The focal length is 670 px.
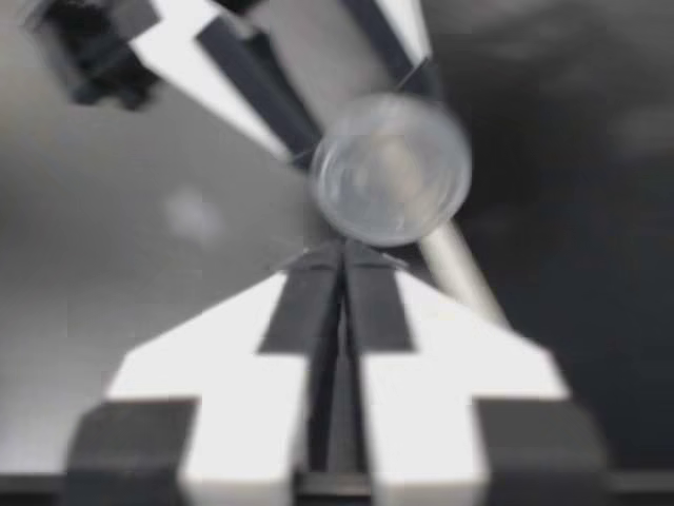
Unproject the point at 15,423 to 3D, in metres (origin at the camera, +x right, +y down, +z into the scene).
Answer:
(-0.171, 0.086, 0.359)

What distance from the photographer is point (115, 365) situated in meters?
0.34

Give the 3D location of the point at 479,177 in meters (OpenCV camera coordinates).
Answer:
(0.057, -0.034, 0.264)

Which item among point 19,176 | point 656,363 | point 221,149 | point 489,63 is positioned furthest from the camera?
point 19,176

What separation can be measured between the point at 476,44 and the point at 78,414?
10.26 inches

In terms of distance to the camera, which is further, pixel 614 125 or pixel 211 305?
pixel 211 305

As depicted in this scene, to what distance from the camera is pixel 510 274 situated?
0.812 feet

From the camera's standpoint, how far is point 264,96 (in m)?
0.19

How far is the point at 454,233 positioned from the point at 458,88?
0.06 m

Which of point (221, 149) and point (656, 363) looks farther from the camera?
point (221, 149)

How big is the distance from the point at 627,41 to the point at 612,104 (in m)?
0.03

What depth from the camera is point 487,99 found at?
0.890 feet

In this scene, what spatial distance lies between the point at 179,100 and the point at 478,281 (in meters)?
0.20

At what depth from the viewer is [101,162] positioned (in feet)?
1.25

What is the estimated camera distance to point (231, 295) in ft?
1.03

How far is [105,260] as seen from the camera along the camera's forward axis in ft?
1.19

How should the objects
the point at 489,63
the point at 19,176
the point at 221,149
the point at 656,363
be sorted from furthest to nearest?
the point at 19,176 > the point at 221,149 > the point at 489,63 > the point at 656,363

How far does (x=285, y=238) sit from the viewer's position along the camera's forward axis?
30.5 centimetres

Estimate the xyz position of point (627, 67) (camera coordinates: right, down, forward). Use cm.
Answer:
(10.8, -7.2, 24.7)

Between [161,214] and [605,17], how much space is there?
22.5 cm

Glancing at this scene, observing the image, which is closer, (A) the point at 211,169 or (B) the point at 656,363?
(B) the point at 656,363

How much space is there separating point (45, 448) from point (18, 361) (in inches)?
2.29

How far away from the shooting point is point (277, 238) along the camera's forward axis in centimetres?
30.7
